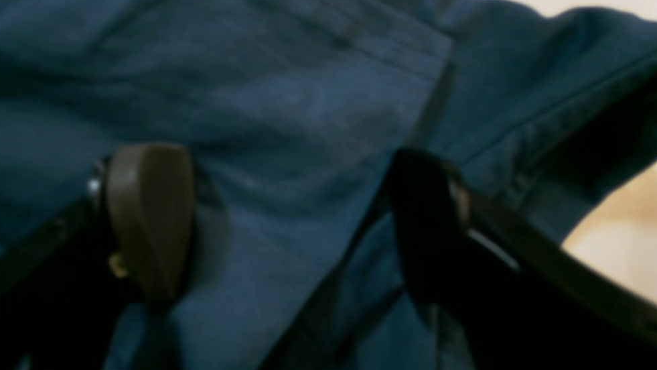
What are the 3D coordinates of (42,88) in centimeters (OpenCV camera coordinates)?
(-7.6, -2.6, 9.1)

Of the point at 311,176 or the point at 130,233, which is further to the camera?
the point at 311,176

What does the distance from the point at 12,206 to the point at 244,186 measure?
2.39 inches

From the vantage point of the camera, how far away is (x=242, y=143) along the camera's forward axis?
3.99 inches

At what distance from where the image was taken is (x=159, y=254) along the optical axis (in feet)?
0.247

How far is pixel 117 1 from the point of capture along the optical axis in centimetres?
9.4

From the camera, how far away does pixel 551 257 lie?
0.065 m

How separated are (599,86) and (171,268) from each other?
116 millimetres

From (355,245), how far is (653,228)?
0.112m

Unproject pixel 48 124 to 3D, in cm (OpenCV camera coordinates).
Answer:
(-7.5, -1.6, 9.2)

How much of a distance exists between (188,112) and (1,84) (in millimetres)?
48

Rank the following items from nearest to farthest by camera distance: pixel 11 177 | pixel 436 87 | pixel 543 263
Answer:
pixel 543 263, pixel 11 177, pixel 436 87

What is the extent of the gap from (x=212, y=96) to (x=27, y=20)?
5.0cm

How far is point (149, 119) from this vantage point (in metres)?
0.098

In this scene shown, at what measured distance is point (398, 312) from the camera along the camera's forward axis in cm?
10.2

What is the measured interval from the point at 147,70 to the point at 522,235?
97 millimetres

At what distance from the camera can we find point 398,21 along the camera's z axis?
114mm

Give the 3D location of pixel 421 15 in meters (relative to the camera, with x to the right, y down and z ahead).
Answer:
(0.027, -0.051, 0.116)

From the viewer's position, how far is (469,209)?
0.254 ft

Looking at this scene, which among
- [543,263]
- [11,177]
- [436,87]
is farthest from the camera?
[436,87]

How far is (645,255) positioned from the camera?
0.138 m

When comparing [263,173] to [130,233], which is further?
[263,173]

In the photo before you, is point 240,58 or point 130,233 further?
point 240,58
